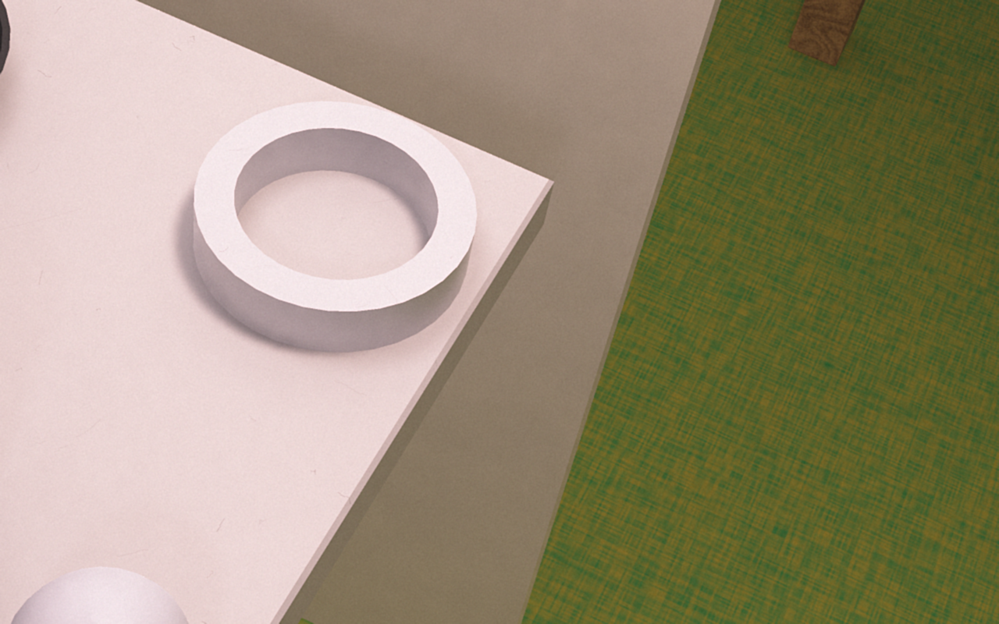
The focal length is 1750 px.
- the roll of tape real width: 10 cm
